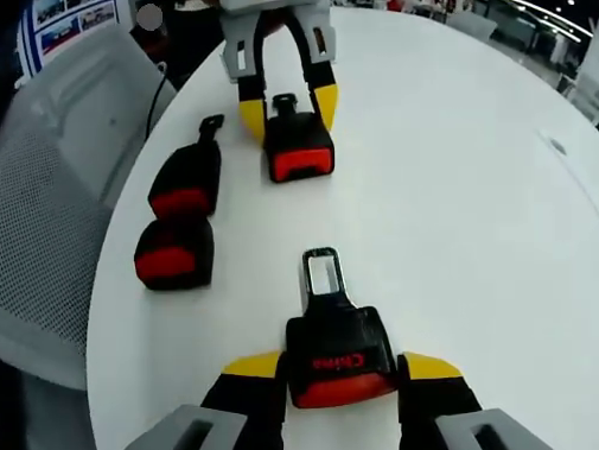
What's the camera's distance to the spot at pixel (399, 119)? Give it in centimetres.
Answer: 25.6 centimetres.
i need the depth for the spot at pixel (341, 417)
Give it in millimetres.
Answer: 106 millimetres.
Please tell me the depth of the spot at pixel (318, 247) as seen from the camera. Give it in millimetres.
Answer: 168 millimetres.
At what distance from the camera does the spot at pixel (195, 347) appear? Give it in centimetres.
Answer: 13.4 centimetres.
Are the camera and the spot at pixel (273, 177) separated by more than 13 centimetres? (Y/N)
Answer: Y.
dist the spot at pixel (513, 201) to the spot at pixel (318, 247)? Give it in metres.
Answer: 0.197 metres.
